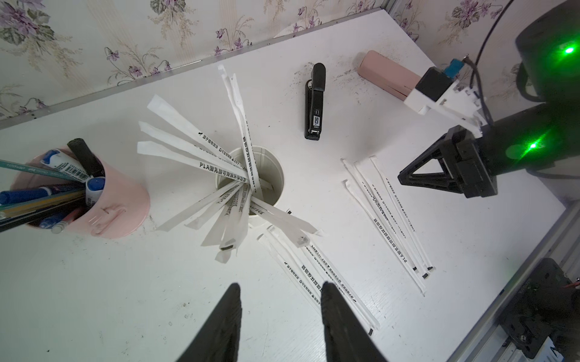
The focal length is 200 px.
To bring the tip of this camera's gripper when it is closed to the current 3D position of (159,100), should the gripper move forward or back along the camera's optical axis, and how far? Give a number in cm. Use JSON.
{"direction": "forward", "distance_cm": 8.1}

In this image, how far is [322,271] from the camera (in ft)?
1.161

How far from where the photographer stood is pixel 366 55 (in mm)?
518

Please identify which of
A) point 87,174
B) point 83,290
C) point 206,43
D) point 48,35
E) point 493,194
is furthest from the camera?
point 206,43

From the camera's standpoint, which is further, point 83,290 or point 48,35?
point 48,35

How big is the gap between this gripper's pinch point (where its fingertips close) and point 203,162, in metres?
0.179

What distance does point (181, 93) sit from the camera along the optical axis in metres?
0.430

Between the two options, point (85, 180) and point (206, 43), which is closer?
point (85, 180)

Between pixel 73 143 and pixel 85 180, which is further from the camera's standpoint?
pixel 85 180

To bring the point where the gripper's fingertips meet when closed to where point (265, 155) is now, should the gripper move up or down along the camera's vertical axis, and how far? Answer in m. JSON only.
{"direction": "up", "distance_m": 0.083}

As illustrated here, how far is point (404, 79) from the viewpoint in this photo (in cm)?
51.0

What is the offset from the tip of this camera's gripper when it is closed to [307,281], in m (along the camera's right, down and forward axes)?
(0.036, 0.115, 0.251)

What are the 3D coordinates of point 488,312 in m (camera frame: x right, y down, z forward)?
(0.379, 0.236, 0.381)

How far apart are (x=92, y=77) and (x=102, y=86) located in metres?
0.021

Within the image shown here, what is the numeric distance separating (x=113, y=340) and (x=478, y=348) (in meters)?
0.587

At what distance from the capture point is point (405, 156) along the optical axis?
46.8 centimetres

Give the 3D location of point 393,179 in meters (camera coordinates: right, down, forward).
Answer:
(0.233, 0.002, 0.443)

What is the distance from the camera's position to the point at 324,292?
94 millimetres

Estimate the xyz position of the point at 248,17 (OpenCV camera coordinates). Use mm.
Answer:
(-89, -353, 475)

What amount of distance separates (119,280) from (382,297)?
1.399 feet

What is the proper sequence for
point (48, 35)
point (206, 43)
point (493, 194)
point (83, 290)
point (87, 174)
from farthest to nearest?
point (206, 43), point (48, 35), point (83, 290), point (87, 174), point (493, 194)

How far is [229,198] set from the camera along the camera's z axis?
0.794 feet

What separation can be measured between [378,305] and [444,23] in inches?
29.15

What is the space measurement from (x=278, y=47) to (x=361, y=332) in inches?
22.82

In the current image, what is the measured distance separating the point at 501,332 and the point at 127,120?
2.599ft

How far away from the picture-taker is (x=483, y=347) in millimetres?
359

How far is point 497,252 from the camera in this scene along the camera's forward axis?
1.397ft
